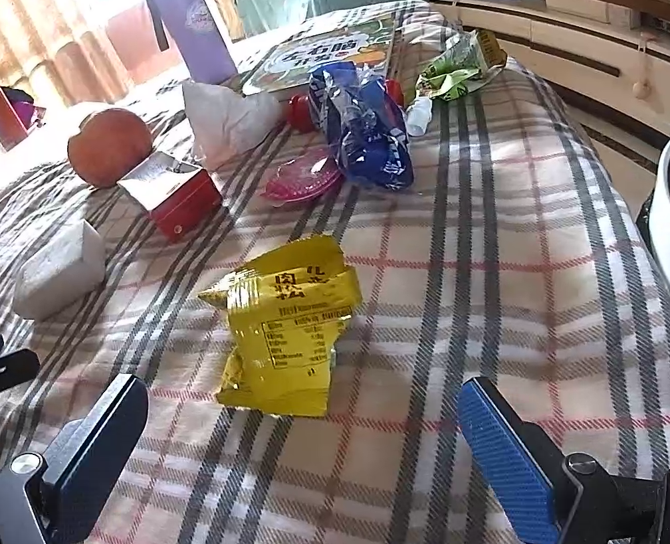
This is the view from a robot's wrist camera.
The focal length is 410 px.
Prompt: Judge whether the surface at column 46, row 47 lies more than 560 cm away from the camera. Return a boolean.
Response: false

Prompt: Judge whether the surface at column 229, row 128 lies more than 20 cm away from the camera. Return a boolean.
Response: true

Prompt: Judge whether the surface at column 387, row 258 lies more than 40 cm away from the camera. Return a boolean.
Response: false

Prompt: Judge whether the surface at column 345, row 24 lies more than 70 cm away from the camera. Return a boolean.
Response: false

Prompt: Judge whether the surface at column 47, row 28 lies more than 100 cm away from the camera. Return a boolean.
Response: true

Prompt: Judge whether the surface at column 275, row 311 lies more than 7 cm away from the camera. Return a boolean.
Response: true

